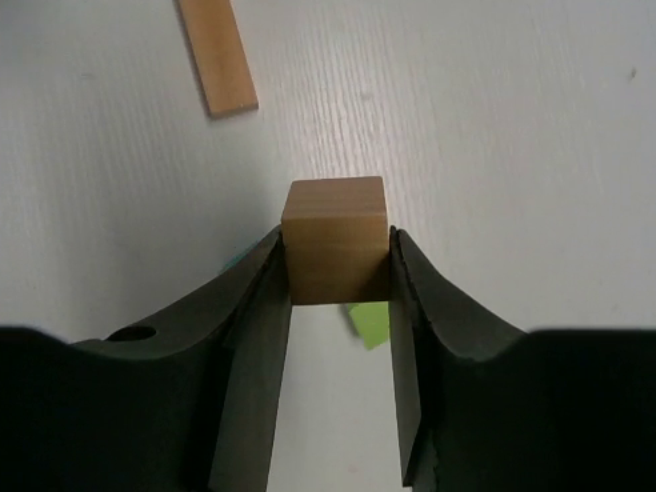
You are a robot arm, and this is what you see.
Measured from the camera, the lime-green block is 28.1 centimeters away.
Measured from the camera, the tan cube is 12.5 centimeters away.
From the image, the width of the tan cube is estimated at 2.6 centimeters.
